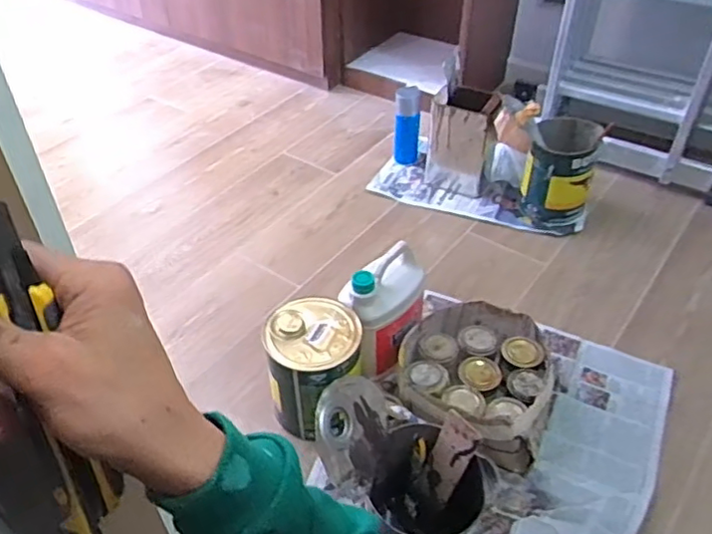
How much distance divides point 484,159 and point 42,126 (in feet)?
4.641

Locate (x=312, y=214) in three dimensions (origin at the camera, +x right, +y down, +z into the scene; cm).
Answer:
(-11.4, -13.5, 160.9)

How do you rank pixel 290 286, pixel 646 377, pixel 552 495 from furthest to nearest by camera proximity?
1. pixel 290 286
2. pixel 646 377
3. pixel 552 495

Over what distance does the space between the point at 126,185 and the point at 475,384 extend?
3.665ft

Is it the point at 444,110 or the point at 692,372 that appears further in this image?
the point at 444,110

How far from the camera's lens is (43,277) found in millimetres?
270

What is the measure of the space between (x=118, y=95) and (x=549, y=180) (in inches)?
58.46

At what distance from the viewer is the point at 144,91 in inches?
84.48

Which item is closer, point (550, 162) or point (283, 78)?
point (550, 162)

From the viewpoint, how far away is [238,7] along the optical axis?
7.023 feet

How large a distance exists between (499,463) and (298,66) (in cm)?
152.2

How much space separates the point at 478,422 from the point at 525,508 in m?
0.150

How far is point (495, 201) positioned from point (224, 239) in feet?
2.326

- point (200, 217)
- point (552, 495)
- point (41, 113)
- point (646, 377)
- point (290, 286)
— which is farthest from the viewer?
point (41, 113)

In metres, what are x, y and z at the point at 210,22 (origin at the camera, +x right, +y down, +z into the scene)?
(-0.538, -0.903, 2.277)

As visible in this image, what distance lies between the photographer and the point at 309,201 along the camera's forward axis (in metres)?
1.653

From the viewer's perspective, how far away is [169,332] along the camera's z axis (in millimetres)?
1293

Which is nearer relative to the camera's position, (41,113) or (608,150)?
(608,150)

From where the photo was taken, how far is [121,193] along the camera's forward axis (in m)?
1.669

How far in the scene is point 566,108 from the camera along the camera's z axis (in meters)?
1.857

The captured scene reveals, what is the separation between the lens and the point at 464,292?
1562mm

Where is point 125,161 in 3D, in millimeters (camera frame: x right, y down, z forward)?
(-696, -318, 1849)

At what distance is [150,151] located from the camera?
1.899m
